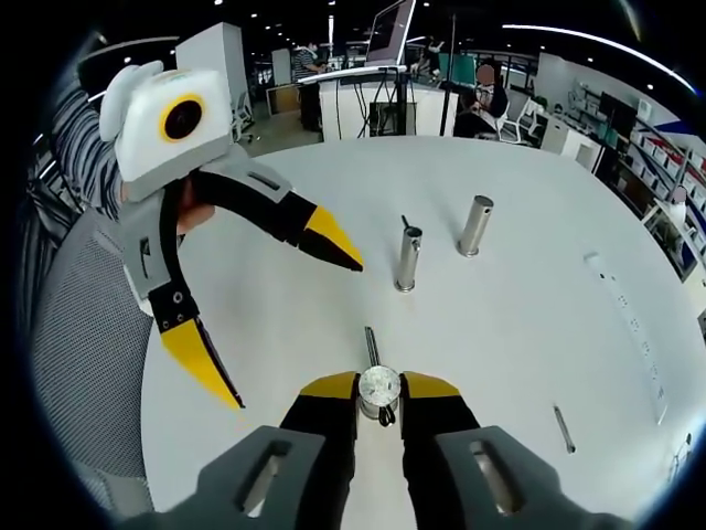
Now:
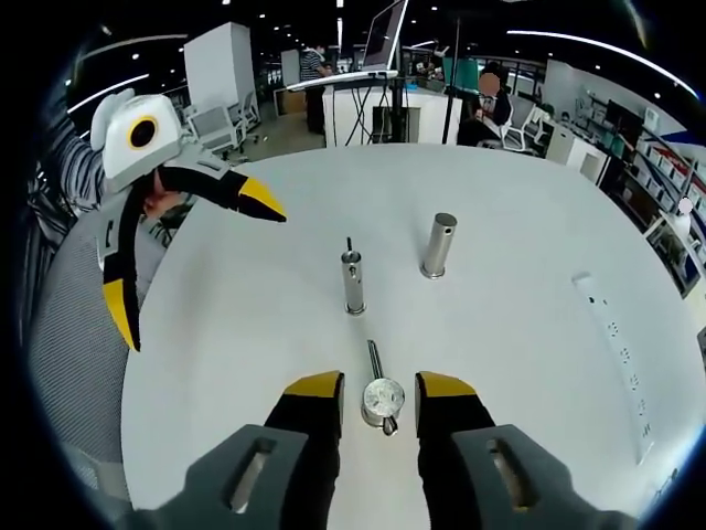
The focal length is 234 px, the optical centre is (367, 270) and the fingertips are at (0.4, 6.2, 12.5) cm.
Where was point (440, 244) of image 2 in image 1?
[477, 223]
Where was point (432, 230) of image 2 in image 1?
[471, 210]
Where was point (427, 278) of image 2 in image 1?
[463, 256]
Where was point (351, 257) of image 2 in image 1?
[414, 232]
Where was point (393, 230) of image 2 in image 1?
[422, 214]
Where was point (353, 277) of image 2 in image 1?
[416, 250]
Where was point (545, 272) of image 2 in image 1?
[559, 252]
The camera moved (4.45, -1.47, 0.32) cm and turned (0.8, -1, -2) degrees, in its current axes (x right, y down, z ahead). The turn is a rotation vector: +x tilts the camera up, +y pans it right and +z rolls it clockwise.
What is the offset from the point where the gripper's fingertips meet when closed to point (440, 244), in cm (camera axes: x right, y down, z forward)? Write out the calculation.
In image 1: (477, 223)
Lens distortion: too large to triangulate
Depth ≈ 19.6 cm
Right of the camera ≈ 6.4 cm
Down from the camera ≈ -2.3 cm
Offset = (right, down, depth) - fingertips = (6.4, -2.3, 19.6) - (0.4, 6.2, 12.5) = (6.0, -8.5, 7.1) cm
Between the fingers? no
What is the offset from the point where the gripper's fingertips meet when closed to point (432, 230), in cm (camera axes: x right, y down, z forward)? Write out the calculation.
In image 1: (471, 210)
Lens distortion: too large to triangulate
Depth ≈ 19.6 cm
Right of the camera ≈ 5.7 cm
Down from the camera ≈ -3.5 cm
Offset = (right, down, depth) - fingertips = (5.7, -3.5, 19.6) - (0.4, 6.2, 12.5) = (5.3, -9.7, 7.1) cm
Between the fingers? no
